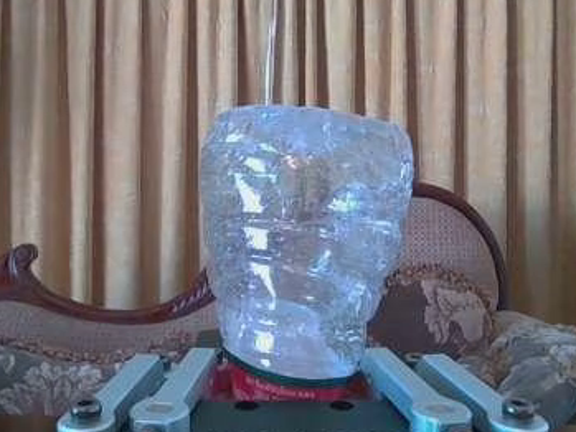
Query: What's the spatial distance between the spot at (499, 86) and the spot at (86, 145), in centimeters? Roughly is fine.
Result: Around 154 centimeters.
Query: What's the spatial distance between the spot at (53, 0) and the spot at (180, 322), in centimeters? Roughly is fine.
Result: Around 135 centimeters.
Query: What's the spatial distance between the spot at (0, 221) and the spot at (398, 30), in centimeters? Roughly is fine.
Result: Around 165 centimeters.
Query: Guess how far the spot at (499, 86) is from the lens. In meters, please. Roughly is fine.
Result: Roughly 2.41 meters from the viewpoint.
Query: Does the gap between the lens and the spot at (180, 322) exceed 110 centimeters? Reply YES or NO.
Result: YES
